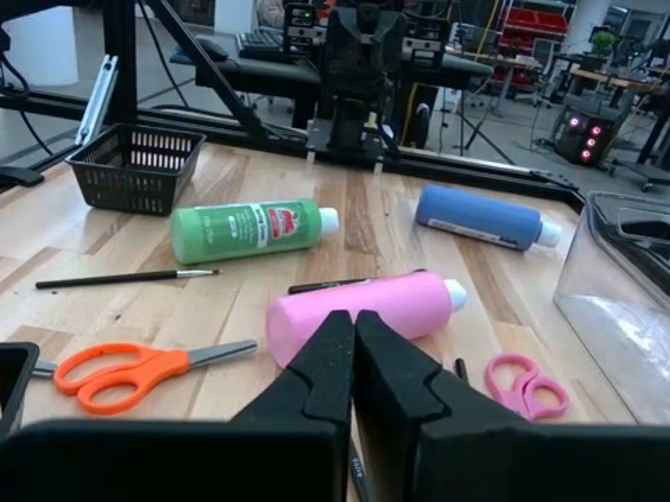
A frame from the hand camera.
Which of these is closer to the viewer: pixel x=578, y=34 or pixel x=328, y=162?
[A] pixel x=578, y=34
[B] pixel x=328, y=162
B
Depth check: which is nearer the camera, pixel x=60, y=375 or pixel x=189, y=191?
[A] pixel x=189, y=191
[B] pixel x=60, y=375
B
how much deeper in the frame is pixel x=30, y=46 than pixel x=328, y=123
[A] 279.5 centimetres
[B] 164.0 centimetres
[C] 96.3 centimetres
A
